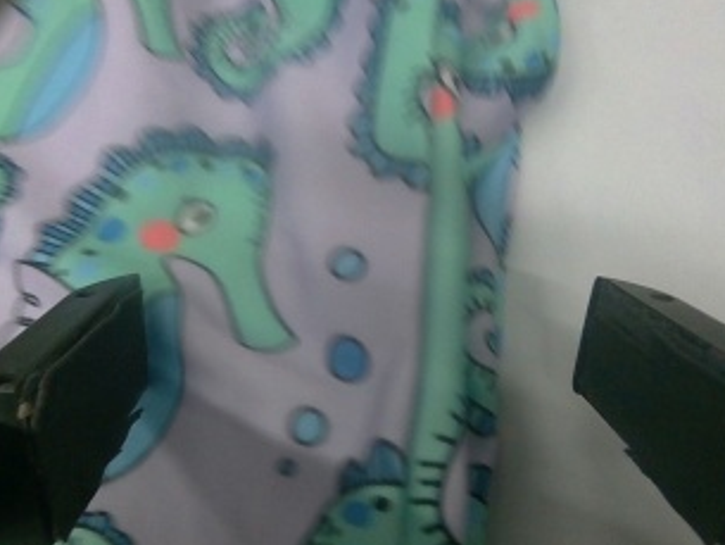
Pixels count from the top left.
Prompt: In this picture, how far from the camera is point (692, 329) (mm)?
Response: ~77 mm.

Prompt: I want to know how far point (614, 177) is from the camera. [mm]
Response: ~131 mm.

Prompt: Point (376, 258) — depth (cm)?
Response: ~12.0 cm.

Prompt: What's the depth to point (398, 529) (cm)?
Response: ~10.4 cm.

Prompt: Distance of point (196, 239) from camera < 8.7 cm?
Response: No.

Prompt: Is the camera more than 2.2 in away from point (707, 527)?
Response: Yes.

